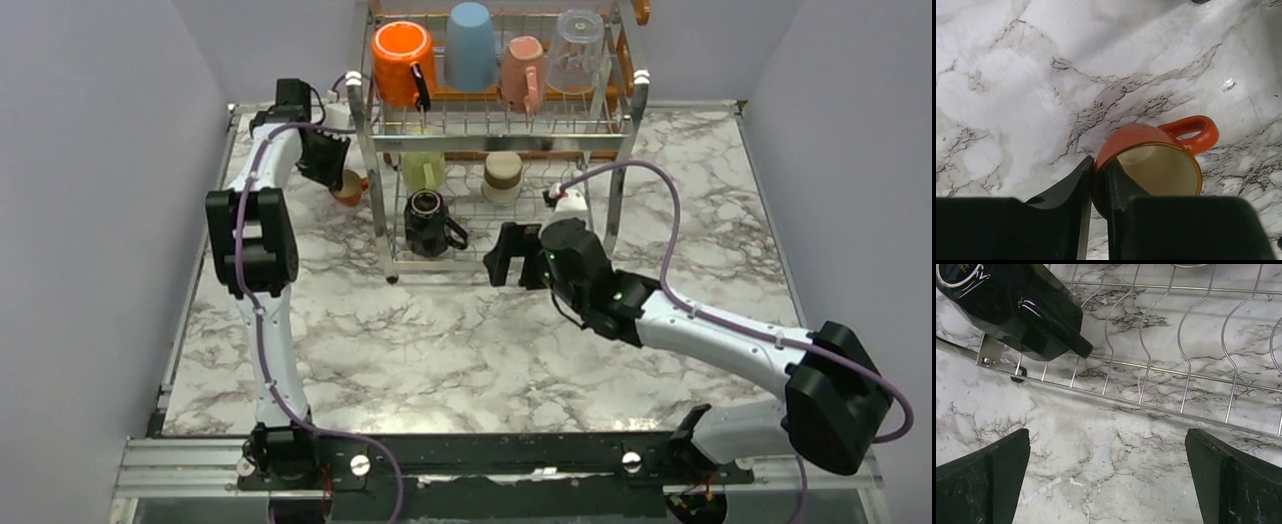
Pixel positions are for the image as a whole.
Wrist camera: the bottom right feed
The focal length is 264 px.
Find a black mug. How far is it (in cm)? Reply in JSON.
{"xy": [1018, 306], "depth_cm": 20.3}
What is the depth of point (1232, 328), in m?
0.270
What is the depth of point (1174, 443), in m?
0.272
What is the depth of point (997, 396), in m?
0.368
